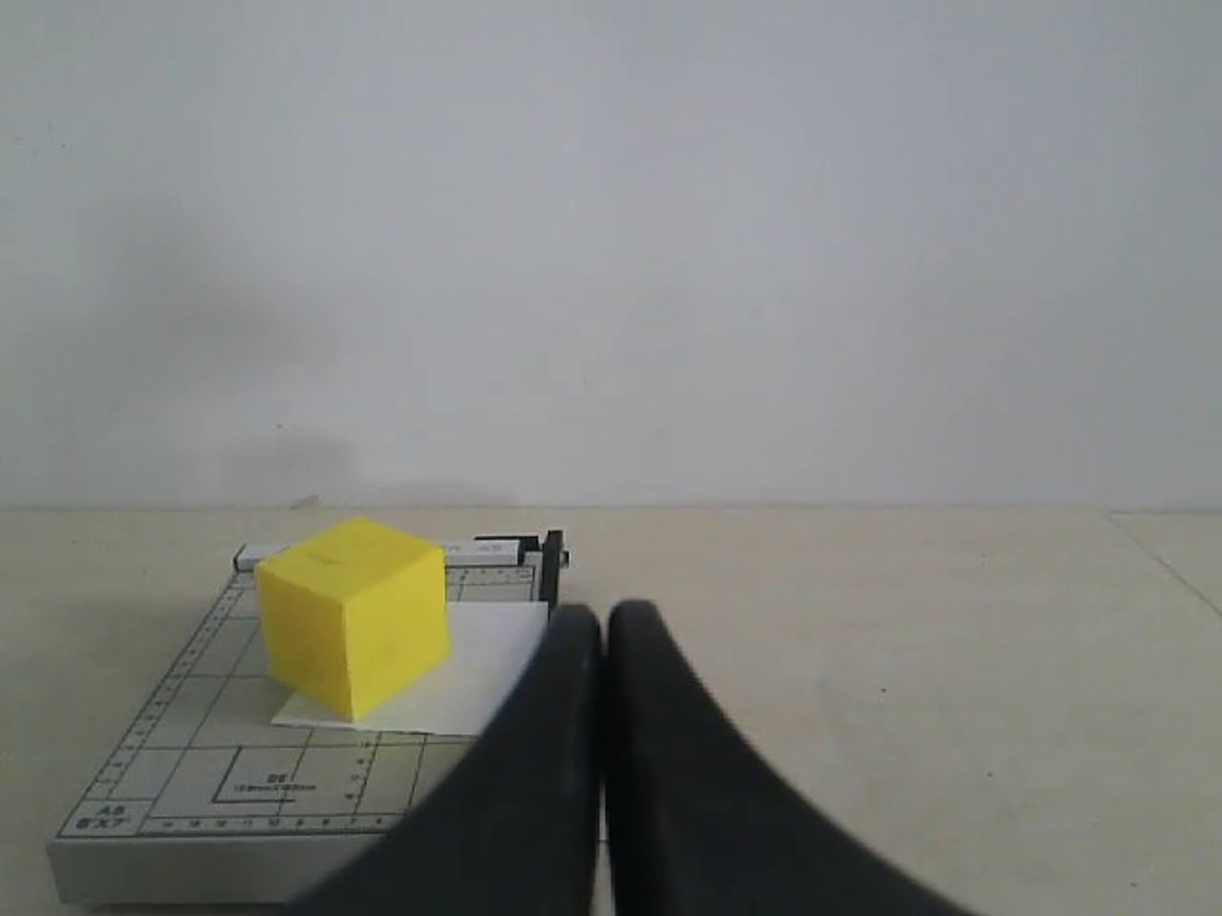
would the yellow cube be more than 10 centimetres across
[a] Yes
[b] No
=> [b] No
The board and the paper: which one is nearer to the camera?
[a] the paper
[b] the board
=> [b] the board
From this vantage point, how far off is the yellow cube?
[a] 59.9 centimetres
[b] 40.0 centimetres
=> [b] 40.0 centimetres
